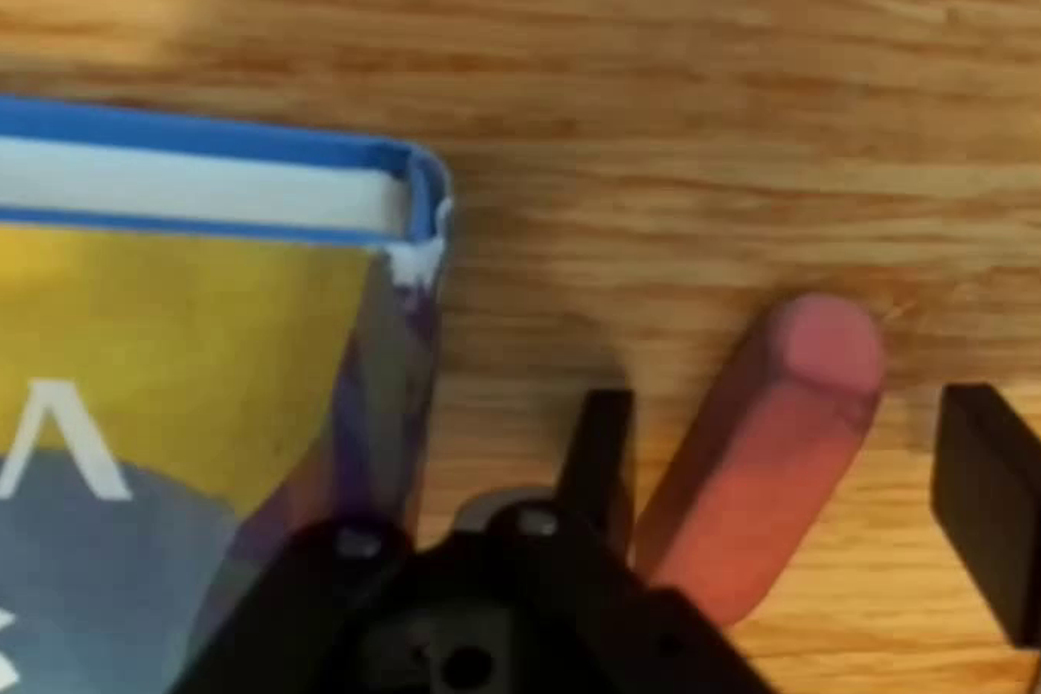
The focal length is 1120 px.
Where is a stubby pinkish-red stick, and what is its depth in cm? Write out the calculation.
Location: (764, 472)
Opposite edges: (700, 410), (833, 494)
Size in pixels = √((833 − 700)² + (494 − 410)²) = 157 px
Actual size ≈ 2.2 cm
Depth = focal length × actual size ÷ size in pixels = 1120 × 2.2 ÷ 157 = 15.7 cm
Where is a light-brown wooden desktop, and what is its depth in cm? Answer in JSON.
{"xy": [668, 8], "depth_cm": 13.6}
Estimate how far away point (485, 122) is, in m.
0.14
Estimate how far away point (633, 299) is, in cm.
15.6
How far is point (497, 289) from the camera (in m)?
0.15
